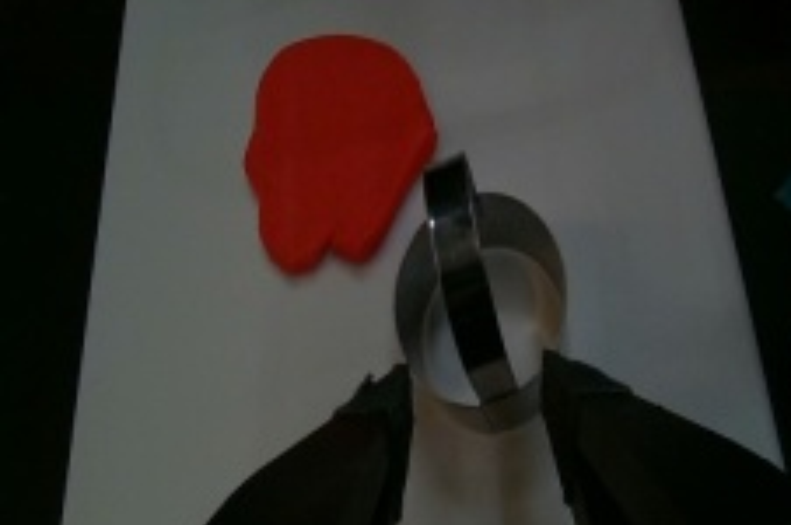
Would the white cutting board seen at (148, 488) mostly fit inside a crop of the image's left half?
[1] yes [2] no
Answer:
1
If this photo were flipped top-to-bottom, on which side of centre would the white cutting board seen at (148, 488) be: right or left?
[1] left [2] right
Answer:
1
